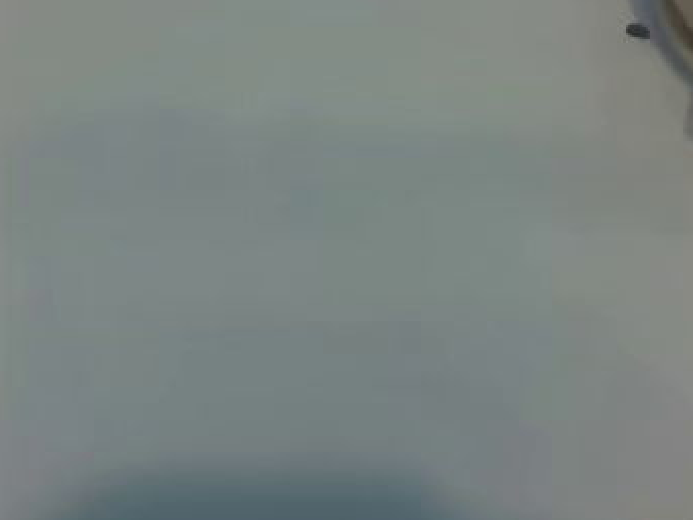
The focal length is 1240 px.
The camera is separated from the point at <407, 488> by 338 mm.
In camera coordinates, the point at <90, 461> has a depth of 335 mm.
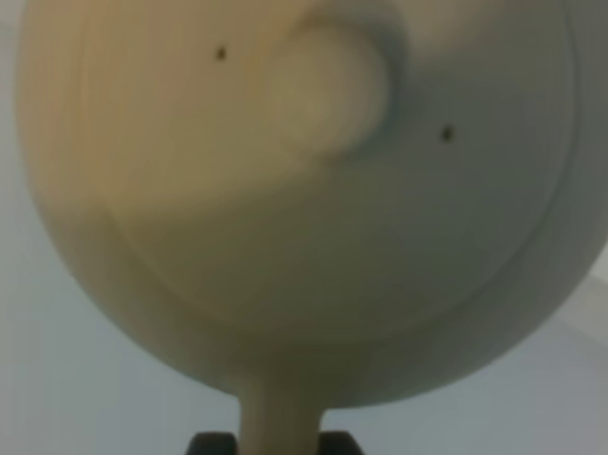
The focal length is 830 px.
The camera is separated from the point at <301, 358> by 115 mm.
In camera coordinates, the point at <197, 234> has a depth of 111 mm.
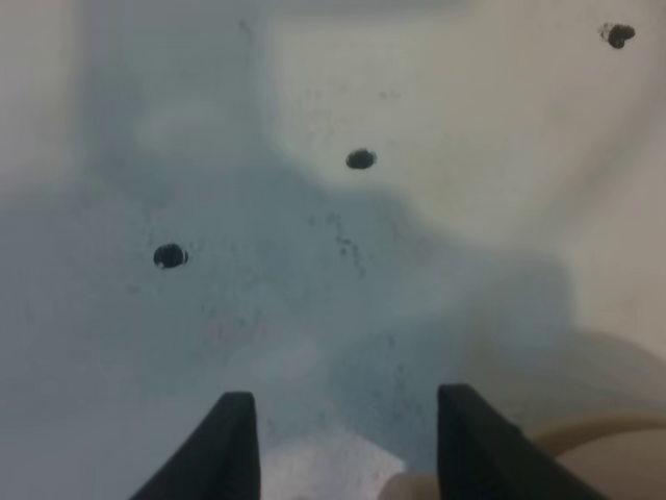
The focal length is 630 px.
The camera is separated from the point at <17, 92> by 176 mm.
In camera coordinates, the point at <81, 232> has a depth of 173 mm.
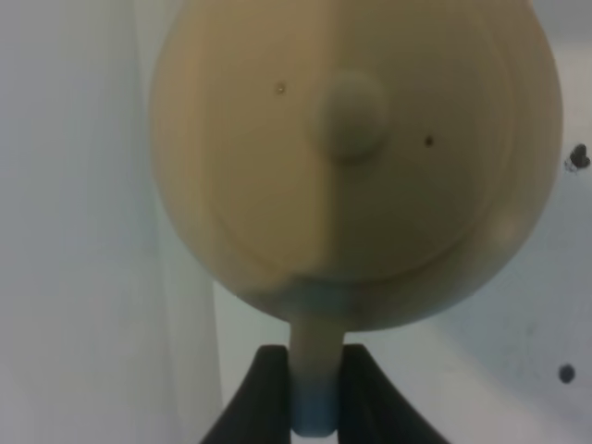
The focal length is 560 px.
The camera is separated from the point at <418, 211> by 104 mm.
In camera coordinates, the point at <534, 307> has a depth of 216 mm.
